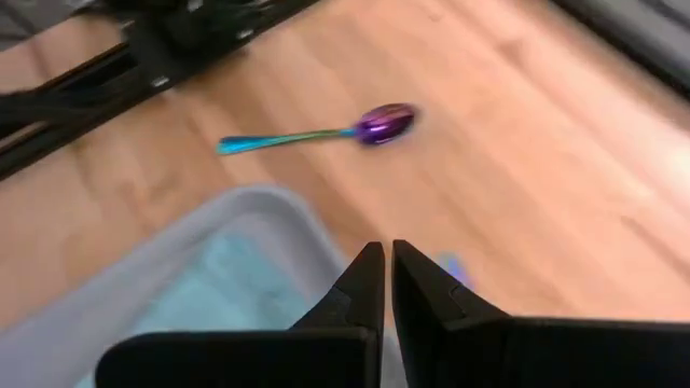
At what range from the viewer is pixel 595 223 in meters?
0.304

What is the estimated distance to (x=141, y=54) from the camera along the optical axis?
0.378 m

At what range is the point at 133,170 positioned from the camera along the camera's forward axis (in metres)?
0.360

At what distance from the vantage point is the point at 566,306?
0.282m

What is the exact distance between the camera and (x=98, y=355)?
29.0 centimetres

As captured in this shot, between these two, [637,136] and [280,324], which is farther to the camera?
[637,136]

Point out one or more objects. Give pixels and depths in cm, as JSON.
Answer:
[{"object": "purple spoon", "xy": [329, 133], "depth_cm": 35.7}]

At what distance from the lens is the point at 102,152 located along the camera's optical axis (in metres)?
0.371

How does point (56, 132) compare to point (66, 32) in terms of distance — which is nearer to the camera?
point (56, 132)

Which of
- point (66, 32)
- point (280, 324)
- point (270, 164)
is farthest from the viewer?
point (66, 32)

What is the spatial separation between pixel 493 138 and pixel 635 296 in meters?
0.177

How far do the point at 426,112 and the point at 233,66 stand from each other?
226mm

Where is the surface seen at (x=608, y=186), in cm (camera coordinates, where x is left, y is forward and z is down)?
(-23.3, 31.5, -0.7)

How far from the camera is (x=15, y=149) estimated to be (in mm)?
362

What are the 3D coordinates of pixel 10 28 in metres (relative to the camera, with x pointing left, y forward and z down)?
(0.441, 0.447, -0.214)

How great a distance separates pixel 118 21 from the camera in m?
0.425

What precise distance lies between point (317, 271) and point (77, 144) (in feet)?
1.004

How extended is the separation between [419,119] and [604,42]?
0.725 feet
